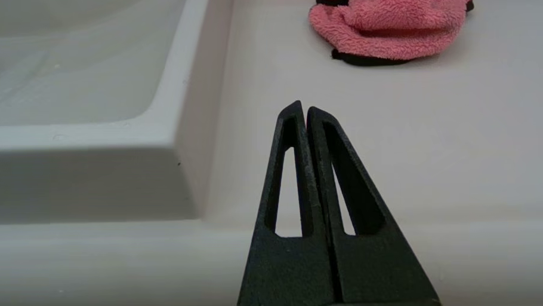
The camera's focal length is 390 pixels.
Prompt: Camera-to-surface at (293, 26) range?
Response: 33.3 cm

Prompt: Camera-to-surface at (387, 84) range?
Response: 27.8 cm

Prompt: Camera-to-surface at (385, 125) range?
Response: 25.3 cm

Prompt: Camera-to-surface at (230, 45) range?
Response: 32.0 cm

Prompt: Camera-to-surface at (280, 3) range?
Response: 35.8 cm

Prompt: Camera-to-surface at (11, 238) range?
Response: 20.5 cm

